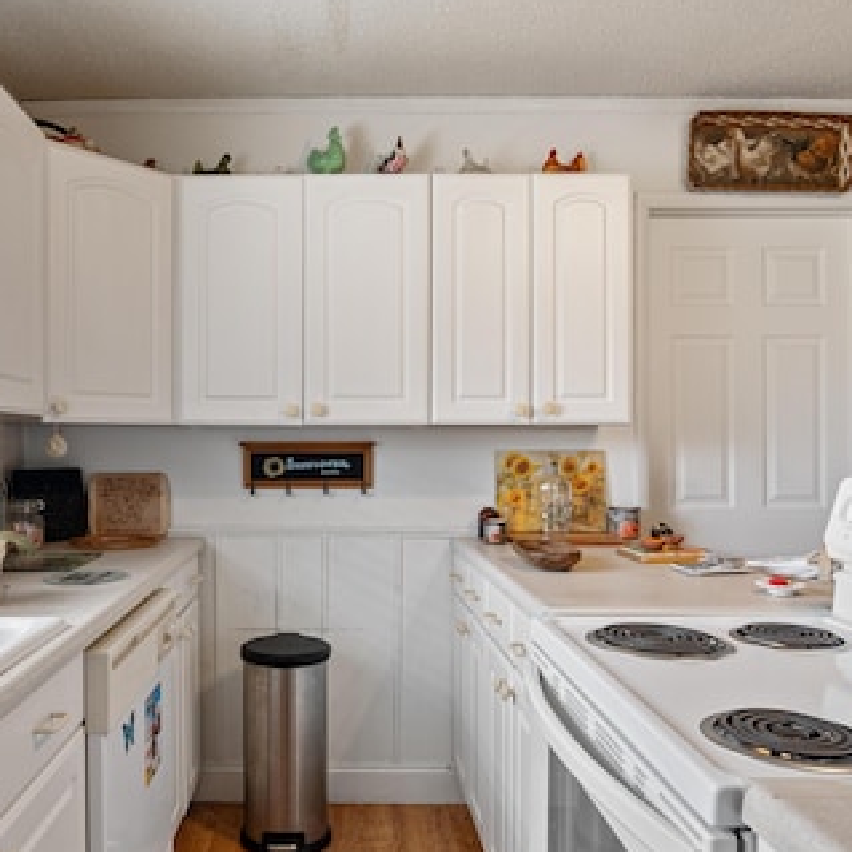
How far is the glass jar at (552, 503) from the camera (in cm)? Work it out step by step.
Endpoints: (553, 457), (552, 540)
Physical size ≈ 29.9 cm
Size in the image = √((553 - 552)² + (540 - 457)²) = 83 px
Focal length ≈ 740 px
Depth = focal length · physical size / size in the image = 740 · 29.9 / 83 = 266.6 cm
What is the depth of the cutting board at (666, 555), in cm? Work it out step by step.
Endpoints: (618, 552), (705, 557)
Physical size ≈ 27.0 cm
Size in the image = √((705 - 618)² + (557 - 552)²) = 87 px
Depth = focal length · physical size / size in the image = 740 · 27.0 / 87 = 229.7 cm
